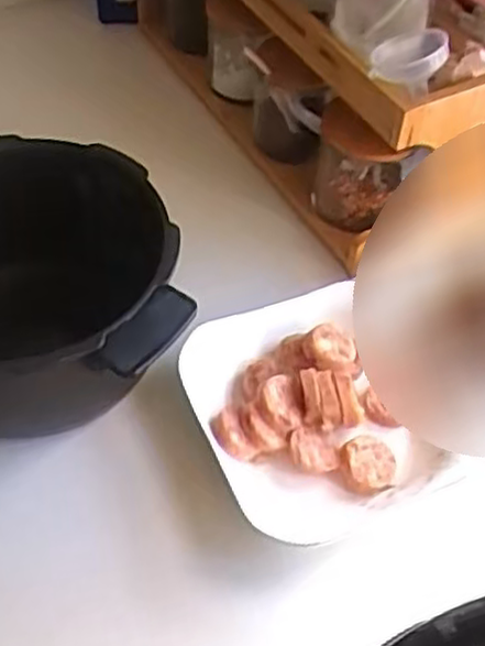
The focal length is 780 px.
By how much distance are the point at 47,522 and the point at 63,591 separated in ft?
0.148

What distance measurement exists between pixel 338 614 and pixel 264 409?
13.3 centimetres

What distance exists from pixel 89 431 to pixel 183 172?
13.02 inches

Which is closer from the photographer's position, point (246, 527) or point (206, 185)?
point (246, 527)

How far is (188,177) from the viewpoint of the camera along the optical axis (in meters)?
0.777

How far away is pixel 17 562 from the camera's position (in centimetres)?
49.3

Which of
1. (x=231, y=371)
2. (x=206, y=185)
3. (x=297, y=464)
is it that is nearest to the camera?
(x=297, y=464)

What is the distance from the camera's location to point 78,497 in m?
0.517

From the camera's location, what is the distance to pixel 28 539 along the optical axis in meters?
0.502

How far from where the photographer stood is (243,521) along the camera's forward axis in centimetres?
49.6

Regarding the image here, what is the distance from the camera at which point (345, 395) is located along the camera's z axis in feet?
1.736

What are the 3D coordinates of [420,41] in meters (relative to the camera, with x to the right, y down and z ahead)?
(0.132, -0.208, 0.558)

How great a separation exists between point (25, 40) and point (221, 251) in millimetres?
362

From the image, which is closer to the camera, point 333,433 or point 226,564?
point 226,564

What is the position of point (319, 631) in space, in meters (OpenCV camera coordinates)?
(0.045, 0.180, 0.469)

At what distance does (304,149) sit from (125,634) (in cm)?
43.6

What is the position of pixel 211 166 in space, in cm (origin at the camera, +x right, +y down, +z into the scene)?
(-3.1, -15.7, 77.4)

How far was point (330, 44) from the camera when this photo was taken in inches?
22.13

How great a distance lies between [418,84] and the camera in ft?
1.744

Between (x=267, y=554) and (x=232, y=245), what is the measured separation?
0.331 metres

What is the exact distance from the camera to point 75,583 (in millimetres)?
488

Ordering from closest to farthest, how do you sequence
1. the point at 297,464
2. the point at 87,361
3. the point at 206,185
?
the point at 87,361, the point at 297,464, the point at 206,185

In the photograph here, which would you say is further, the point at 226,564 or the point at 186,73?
the point at 186,73
